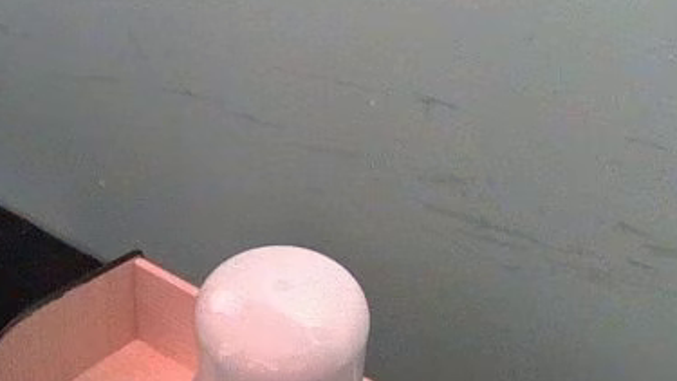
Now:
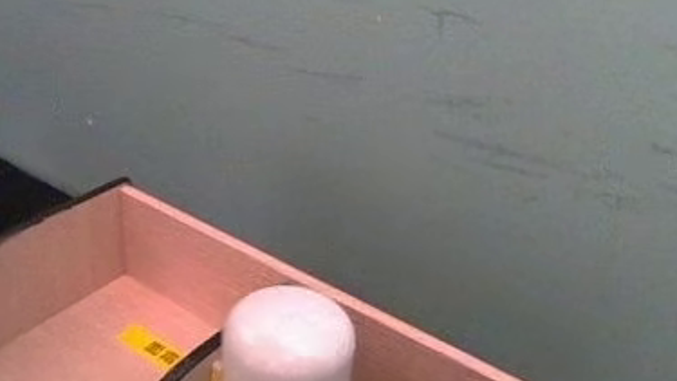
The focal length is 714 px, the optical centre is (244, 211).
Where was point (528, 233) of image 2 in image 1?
[511, 300]
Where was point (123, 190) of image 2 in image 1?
[136, 262]
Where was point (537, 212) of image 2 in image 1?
[519, 281]
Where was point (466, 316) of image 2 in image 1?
[457, 375]
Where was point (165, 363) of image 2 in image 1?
out of view
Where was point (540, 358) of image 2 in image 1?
out of view
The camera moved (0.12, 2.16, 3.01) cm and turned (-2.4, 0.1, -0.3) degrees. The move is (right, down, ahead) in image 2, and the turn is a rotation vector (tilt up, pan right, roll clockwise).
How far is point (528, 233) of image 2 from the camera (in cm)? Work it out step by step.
Same point in image 1: (511, 300)
Lens distortion: small
Without the rotation = (511, 300) rotated by (2.4, -0.1, 0.3) degrees = (508, 271)
Shift in y = 271 - 233 = 38 px
Pixels from centre = 271 - 211 = 60 px
Depth = (focal length * move down - pixels from centre * move ahead) / shift = (714 * 2.16 - 60 * 3.01) / 38 = (1542.24 - 180.6) / 38 = 1361.64 / 38 = 35.8 cm
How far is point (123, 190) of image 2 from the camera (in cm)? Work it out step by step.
Same point in image 1: (136, 262)
Lens distortion: small
Without the rotation = (136, 262) rotated by (2.4, -0.1, 0.3) degrees = (135, 231)
Shift in y = 231 - 190 = 41 px
Pixels from centre = 231 - 211 = 20 px
Depth = (focal length * move down - pixels from centre * move ahead) / shift = (714 * 2.16 - 20 * 3.01) / 41 = (1542.24 - 60.2) / 41 = 1482.04 / 41 = 36.1 cm
